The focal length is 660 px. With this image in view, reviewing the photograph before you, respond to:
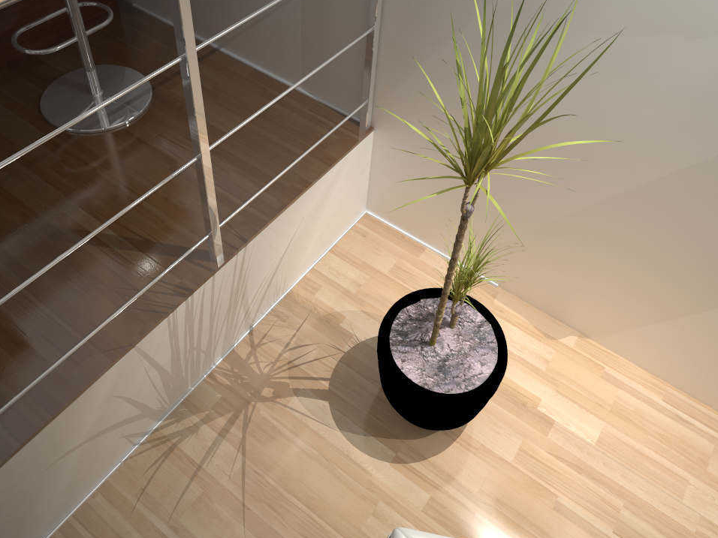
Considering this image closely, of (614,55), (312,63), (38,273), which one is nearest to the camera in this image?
(38,273)

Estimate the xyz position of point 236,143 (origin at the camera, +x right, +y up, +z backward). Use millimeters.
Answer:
(-423, 431, -2240)

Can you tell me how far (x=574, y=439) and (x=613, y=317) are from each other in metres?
0.41

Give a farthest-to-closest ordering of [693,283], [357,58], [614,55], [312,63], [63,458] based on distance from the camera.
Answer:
[312,63] → [357,58] → [693,283] → [63,458] → [614,55]

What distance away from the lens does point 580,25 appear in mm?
1613

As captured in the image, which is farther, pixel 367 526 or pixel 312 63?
pixel 312 63

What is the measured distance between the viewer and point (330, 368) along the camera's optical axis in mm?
2270

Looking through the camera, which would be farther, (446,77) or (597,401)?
(597,401)

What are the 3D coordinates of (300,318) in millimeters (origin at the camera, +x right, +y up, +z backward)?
(-205, -170, -2374)

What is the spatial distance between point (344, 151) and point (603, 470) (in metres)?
1.29

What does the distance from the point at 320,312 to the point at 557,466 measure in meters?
0.90

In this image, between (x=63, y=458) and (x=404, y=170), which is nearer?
(x=63, y=458)

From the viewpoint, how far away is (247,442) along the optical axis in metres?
2.11

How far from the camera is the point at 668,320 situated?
6.95ft

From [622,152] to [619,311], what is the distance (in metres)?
0.64

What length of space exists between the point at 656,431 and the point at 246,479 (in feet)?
4.23

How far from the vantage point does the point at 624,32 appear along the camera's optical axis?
156 centimetres

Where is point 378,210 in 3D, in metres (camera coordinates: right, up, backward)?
(0.08, 0.24, -2.64)

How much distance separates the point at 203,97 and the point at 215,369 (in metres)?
0.97

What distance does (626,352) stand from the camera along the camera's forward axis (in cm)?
233

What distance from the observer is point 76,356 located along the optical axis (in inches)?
68.3

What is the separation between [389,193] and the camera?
2534 millimetres

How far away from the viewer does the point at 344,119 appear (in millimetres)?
2170
